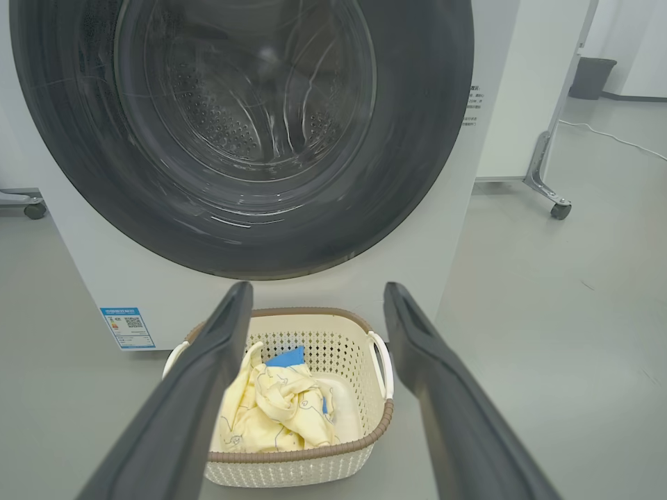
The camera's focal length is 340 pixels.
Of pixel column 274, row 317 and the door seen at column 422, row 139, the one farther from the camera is pixel column 274, row 317.
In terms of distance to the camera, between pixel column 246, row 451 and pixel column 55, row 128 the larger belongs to pixel column 246, row 451.
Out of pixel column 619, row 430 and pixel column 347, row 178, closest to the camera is pixel column 347, row 178.
